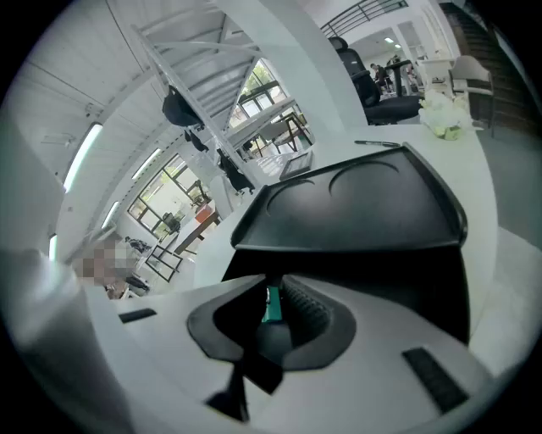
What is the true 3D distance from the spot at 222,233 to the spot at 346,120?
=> 71.9 cm
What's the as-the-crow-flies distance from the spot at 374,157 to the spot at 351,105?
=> 60.7 cm
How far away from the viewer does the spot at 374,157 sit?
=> 13.3 cm
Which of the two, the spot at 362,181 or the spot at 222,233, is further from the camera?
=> the spot at 222,233
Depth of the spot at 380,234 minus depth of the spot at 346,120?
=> -38.9 cm
